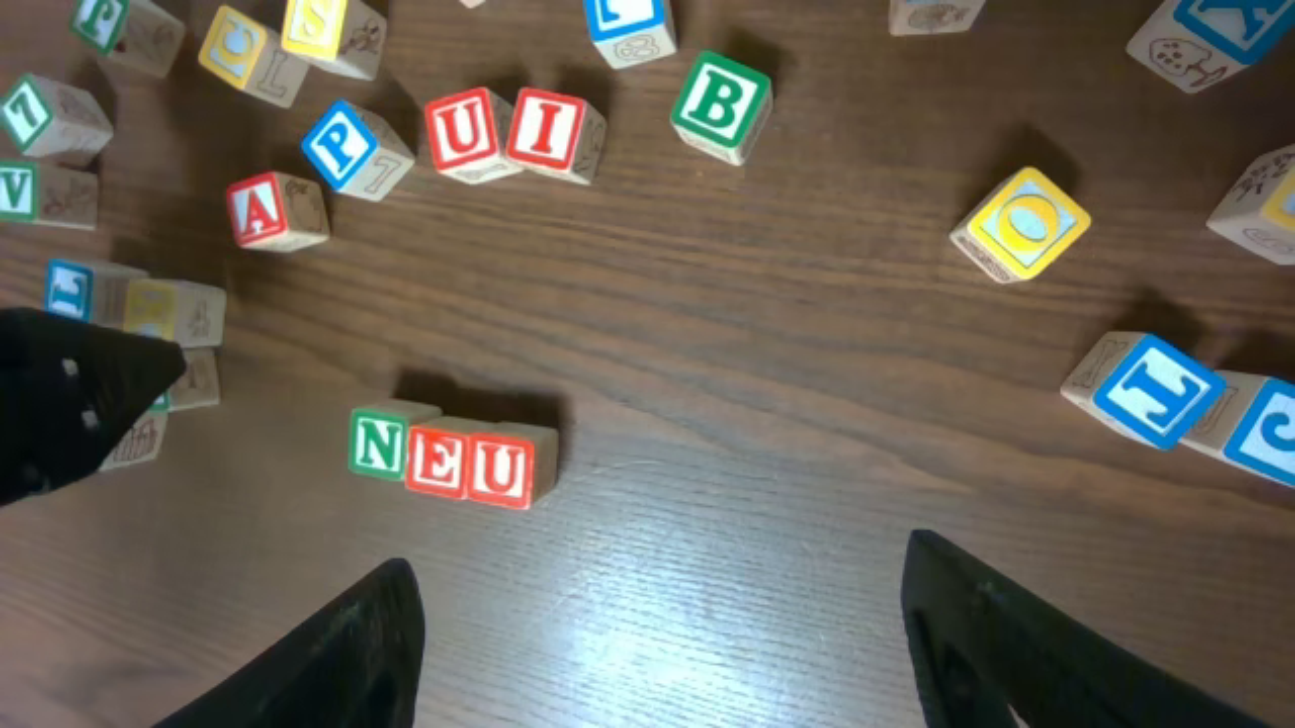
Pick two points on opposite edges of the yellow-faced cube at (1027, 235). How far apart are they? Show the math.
True size ≈ 3.1 cm
Opposite edges: (988, 196), (1051, 259)
Size in pixels = √((1051 - 988)² + (259 - 196)²) = 89 px
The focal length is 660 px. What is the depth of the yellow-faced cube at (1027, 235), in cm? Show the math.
Depth = focal length · true size / size in pixels = 660 · 3.1 / 89 = 23.0 cm
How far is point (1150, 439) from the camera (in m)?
0.223
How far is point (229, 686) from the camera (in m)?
0.063
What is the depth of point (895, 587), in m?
0.276
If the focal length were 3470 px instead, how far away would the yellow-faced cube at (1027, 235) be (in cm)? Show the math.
Depth = focal length · true size / size in pixels = 3470 · 3.1 / 89 = 120.9 cm
